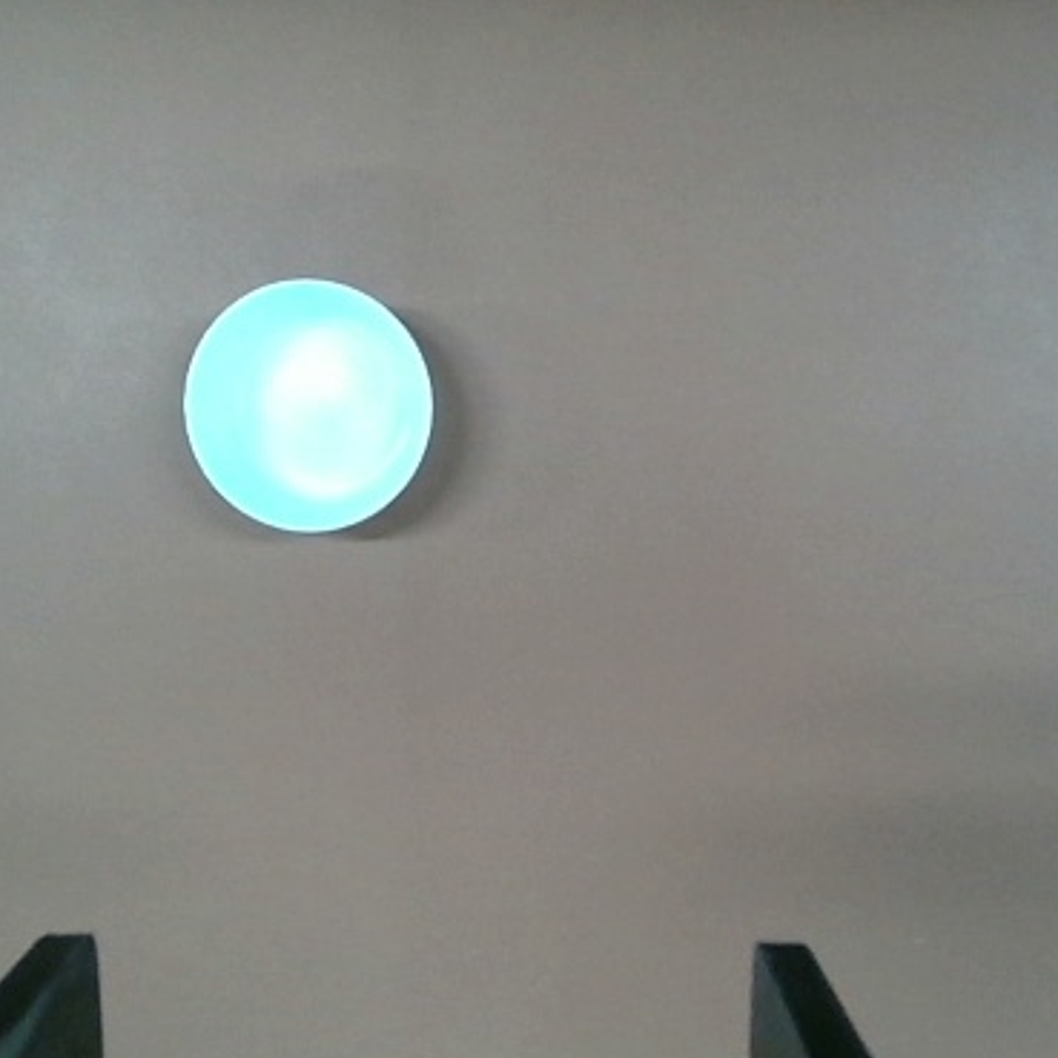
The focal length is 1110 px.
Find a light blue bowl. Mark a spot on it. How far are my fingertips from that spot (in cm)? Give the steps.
Where the fingertips would meet: pixel (435, 967), depth ≈ 16.4 cm
Light blue bowl: pixel (308, 394), depth ≈ 56.2 cm
Forward = object depth - fingertip depth = 56.2 - 16.4 = 39.8 cm
Right of the fingertips ≈ -9.1 cm
Down from the fingertips ≈ -14.5 cm
Total distance = √(forward² + right² + down²) = √(39.8² + (-9.1)² + (-14.5)²) = 43.3 cm
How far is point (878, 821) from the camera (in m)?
0.583
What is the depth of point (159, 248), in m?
0.567
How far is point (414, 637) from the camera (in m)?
0.583
